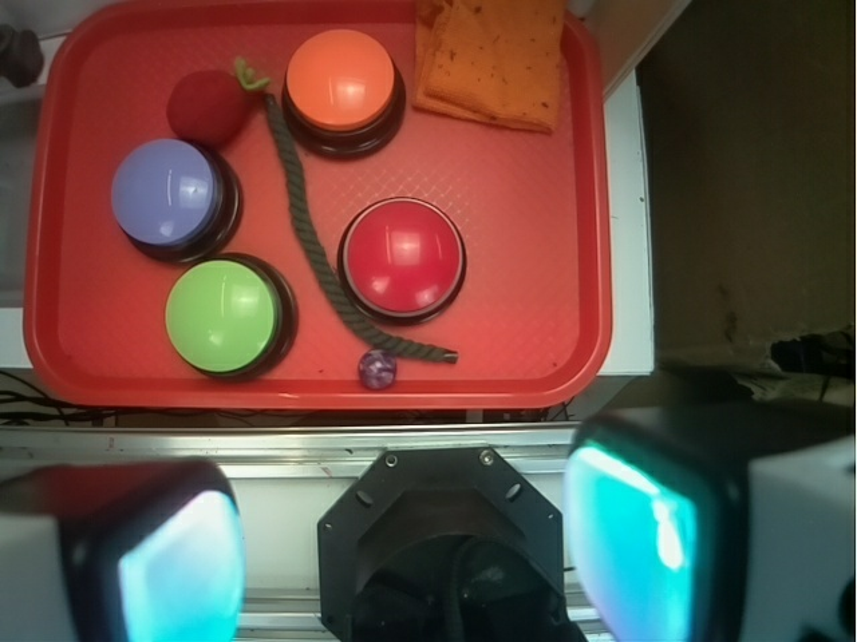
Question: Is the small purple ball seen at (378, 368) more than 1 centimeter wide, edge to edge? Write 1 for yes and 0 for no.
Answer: 1

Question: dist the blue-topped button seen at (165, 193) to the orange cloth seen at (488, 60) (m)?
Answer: approx 0.230 meters

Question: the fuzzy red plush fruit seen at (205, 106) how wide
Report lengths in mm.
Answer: I'd estimate 46 millimeters.

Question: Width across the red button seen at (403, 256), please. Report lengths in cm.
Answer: About 7.9 centimeters.

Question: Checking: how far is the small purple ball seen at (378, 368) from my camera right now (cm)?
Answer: I'd estimate 28.4 centimeters.

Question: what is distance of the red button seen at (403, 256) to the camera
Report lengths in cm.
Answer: The red button seen at (403, 256) sits about 27.8 centimeters away.

